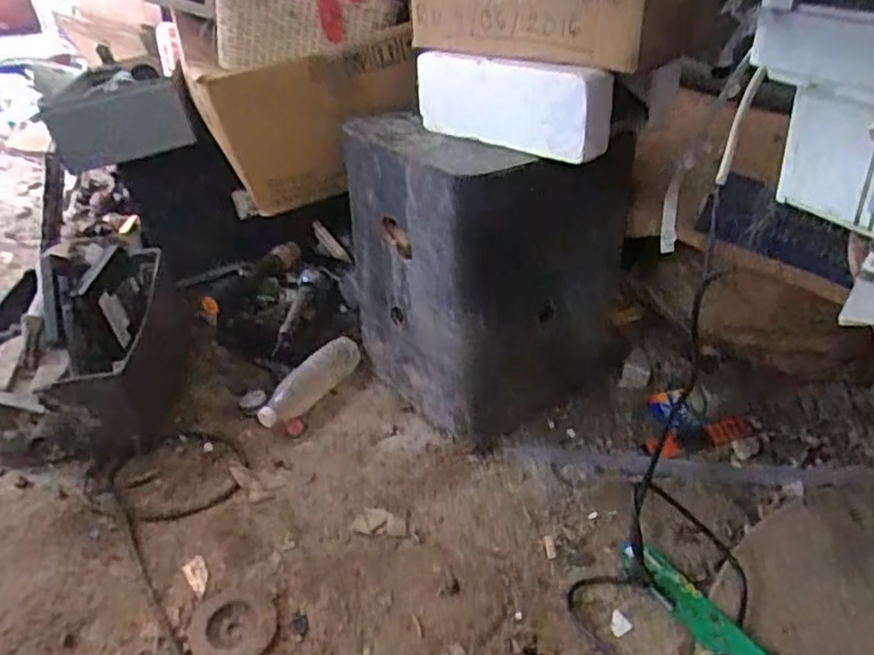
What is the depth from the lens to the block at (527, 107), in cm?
89.0
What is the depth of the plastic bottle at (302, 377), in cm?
110.7
